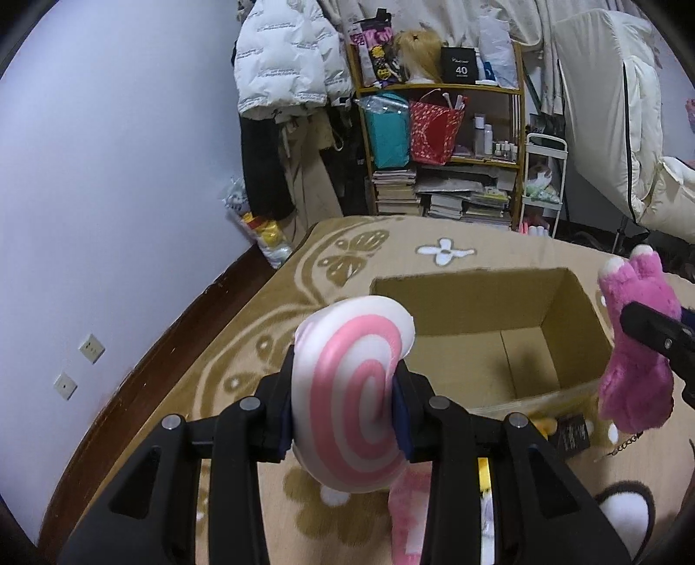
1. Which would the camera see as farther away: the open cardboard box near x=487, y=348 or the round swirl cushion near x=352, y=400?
the open cardboard box
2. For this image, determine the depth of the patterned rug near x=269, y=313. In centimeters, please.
roughly 44.5 cm
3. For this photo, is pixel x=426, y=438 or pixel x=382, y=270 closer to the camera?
pixel x=426, y=438
